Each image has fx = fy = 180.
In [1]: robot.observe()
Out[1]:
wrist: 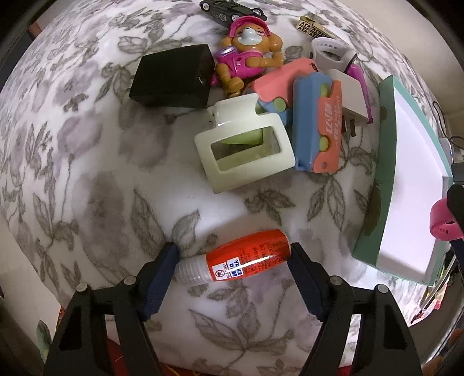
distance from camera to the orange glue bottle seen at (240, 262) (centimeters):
10.0
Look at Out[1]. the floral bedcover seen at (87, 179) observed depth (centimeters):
10.9
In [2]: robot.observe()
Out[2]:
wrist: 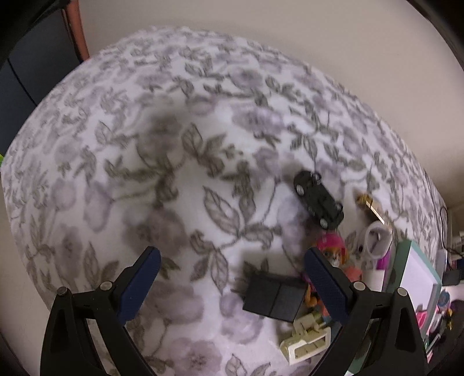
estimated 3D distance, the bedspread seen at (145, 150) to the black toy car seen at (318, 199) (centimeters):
21.1
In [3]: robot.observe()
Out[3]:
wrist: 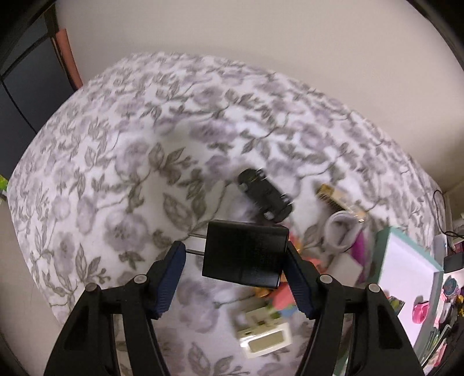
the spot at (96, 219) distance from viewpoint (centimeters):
20.1
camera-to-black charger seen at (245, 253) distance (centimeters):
10.6
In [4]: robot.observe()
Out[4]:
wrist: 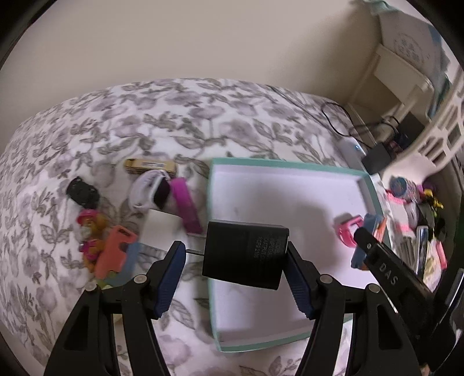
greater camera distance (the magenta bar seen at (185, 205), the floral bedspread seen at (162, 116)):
floral bedspread
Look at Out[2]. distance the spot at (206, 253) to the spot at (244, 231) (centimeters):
4.5
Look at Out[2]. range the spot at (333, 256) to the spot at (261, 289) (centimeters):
7.9
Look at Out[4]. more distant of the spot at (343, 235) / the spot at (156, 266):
spot at (343, 235)
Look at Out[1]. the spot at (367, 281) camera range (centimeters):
13.7
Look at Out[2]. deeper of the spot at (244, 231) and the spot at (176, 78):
spot at (176, 78)
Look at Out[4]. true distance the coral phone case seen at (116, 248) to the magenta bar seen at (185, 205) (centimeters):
10.3
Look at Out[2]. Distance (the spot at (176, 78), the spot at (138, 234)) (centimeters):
26.1
